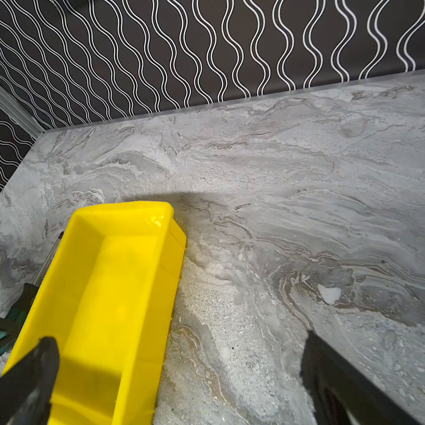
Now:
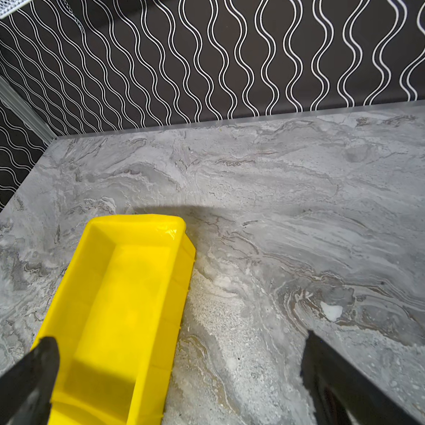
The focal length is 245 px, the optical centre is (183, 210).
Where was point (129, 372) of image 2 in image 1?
[118, 367]
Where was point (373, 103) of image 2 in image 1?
[369, 76]
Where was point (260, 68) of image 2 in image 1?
[249, 44]
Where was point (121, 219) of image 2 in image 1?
[107, 208]
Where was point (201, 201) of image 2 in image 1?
[192, 187]
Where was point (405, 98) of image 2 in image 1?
[402, 69]
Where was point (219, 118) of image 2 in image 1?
[209, 101]
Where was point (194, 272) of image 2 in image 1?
[185, 260]
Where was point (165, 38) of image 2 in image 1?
[149, 17]
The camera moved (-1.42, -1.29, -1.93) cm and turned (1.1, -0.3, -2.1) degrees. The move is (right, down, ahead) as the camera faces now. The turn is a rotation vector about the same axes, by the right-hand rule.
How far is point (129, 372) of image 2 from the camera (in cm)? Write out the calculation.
Match in image 1: (118, 367)
Lens distortion: small, but non-square pixels can throw off triangulation
Depth by eye ≈ 32.5 cm
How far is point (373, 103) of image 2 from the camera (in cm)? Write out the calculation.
Match in image 1: (369, 76)
Lens distortion: small, but non-square pixels can throw off triangulation
Depth by eye ≈ 42.1 cm
